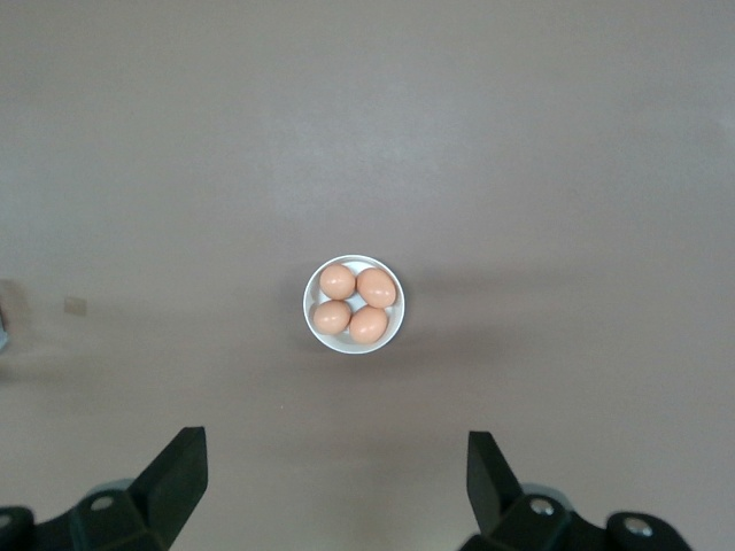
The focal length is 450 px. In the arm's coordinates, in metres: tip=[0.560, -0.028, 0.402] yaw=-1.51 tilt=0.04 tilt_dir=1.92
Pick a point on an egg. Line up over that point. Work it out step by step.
Egg: pixel (376, 287)
Going straight down, the gripper lands at: (369, 289)
Error right in the picture ≈ 0.007 m
Error up in the picture ≈ 0.003 m
Picture right, in the arm's axes = (cos(yaw), sin(yaw)) = (cos(-1.51), sin(-1.51)) = (0.061, -0.998)
Picture up, in the arm's axes = (-sin(yaw), cos(yaw)) = (0.998, 0.061)
Move = error right × picture right + error up × picture up = 0.007 × (0.061, -0.998) + 0.003 × (0.998, 0.061) = (0.003, -0.007) m
Goal = tip + move = (0.560, -0.028) + (0.003, -0.007) = (0.563, -0.035) m
Distance to move = √(0.003² + (-0.007)²) = 0.008 m
Lined up before the move (within 0.02 m)? 0.008 < 0.02, so yes
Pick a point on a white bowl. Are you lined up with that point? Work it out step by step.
White bowl: pixel (358, 263)
Going straight down, the gripper lands at: (369, 289)
Error right in the picture ≈ -0.014 m
Error up in the picture ≈ 0.028 m
Picture right, in the arm's axes = (cos(yaw), sin(yaw)) = (cos(-1.51), sin(-1.51)) = (0.061, -0.998)
Picture up, in the arm's axes = (-sin(yaw), cos(yaw)) = (0.998, 0.061)
Move = error right × picture right + error up × picture up = -0.014 × (0.061, -0.998) + 0.028 × (0.998, 0.061) = (0.027, 0.016) m
Goal = tip + move = (0.560, -0.028) + (0.027, 0.016) = (0.587, -0.012) m
Distance to move = √(0.027² + 0.016²) = 0.031 m
Lined up (within 0.02 m)? 0.031 ≥ 0.02, so no
